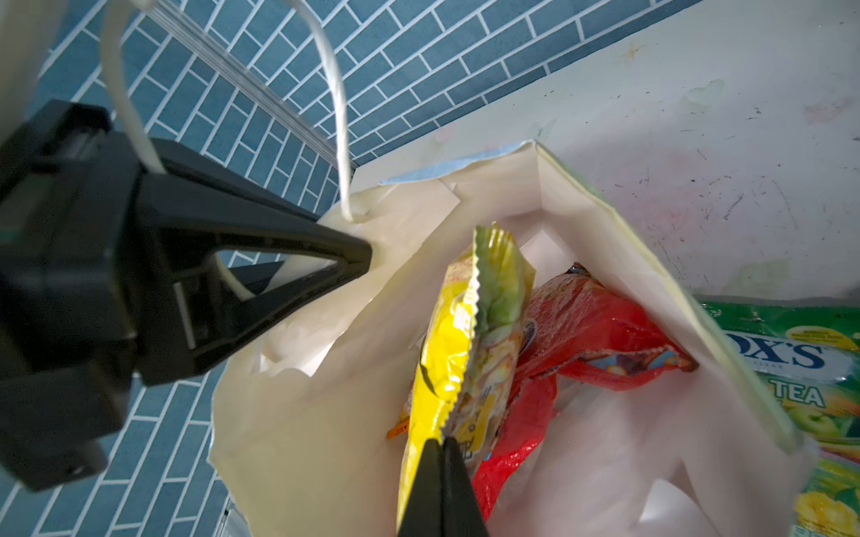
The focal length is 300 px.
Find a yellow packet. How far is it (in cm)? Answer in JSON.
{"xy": [464, 372], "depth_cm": 7.7}
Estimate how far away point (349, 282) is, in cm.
14.0
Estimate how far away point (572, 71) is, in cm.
48.5
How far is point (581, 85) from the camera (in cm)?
46.3
